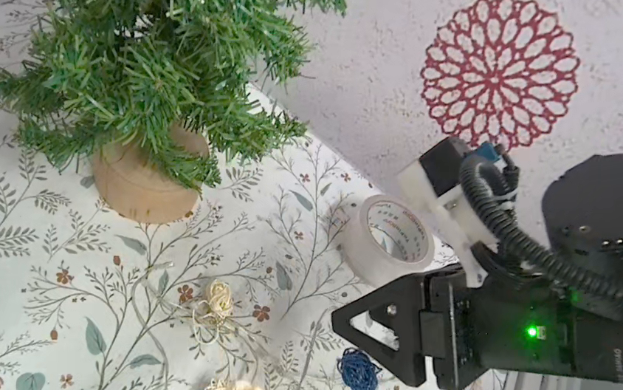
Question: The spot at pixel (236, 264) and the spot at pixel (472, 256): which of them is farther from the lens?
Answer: The spot at pixel (236, 264)

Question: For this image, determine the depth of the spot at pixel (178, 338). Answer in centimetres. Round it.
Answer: 41 centimeters

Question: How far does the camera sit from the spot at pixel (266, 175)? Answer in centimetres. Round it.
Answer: 57 centimeters

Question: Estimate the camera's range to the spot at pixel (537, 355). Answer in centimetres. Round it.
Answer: 27 centimeters

